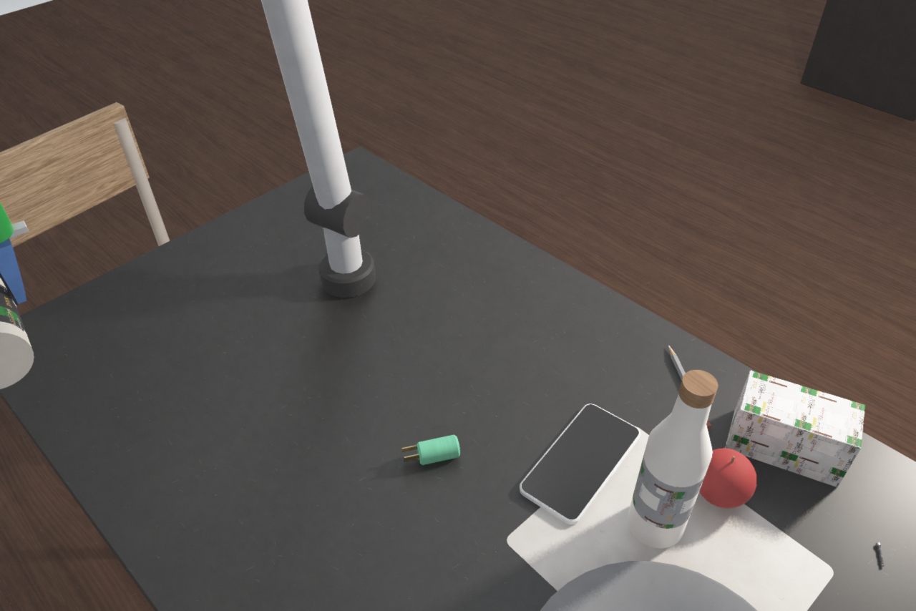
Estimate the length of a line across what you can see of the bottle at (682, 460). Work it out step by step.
Physical size ≈ 5.8 cm
Opposite edges: (645, 448), (707, 468)
Apparent size = √((707 − 645)² + (468 − 448)²) = 65 px
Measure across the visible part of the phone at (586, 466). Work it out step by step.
Physical size ≈ 7.5 cm
Opposite edges: (553, 442), (607, 481)
Apparent size = √((607 − 553)² + (481 − 442)²) = 67 px
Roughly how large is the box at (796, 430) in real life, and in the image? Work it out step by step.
Physical size ≈ 9.6 cm
Opposite edges: (784, 468), (811, 388)
Apparent size = √((811 − 784)² + (468 − 388)²) = 84 px
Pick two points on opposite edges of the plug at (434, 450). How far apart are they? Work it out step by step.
Physical size ≈ 6.4 cm
Opposite edges: (403, 457), (458, 445)
Apparent size = √((458 − 403)² + (457 − 445)²) = 56 px
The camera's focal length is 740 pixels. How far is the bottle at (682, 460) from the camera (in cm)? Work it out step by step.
Distance from the camera = focal length × physical size / apparent size = 740 × 5.8 / 65 = 66.0 cm
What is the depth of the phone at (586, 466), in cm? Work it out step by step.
Distance from the camera = focal length × physical size / apparent size = 740 × 7.5 / 67 = 82.8 cm
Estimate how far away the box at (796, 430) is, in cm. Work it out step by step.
Distance from the camera = focal length × physical size / apparent size = 740 × 9.6 / 84 = 84.6 cm
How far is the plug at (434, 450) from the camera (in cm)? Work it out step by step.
Distance from the camera = focal length × physical size / apparent size = 740 × 6.4 / 56 = 84.6 cm
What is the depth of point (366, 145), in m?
3.02
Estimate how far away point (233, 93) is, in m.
3.37
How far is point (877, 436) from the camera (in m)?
1.93
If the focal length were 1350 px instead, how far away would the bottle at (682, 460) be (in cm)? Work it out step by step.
Distance from the camera = focal length × physical size / apparent size = 1350 × 5.8 / 65 = 120.5 cm
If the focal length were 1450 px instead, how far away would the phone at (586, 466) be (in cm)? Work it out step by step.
Distance from the camera = focal length × physical size / apparent size = 1450 × 7.5 / 67 = 162.3 cm
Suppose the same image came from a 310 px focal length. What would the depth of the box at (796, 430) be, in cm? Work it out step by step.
Distance from the camera = focal length × physical size / apparent size = 310 × 9.6 / 84 = 35.4 cm
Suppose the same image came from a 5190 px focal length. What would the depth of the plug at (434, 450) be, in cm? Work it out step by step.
Distance from the camera = focal length × physical size / apparent size = 5190 × 6.4 / 56 = 593.1 cm
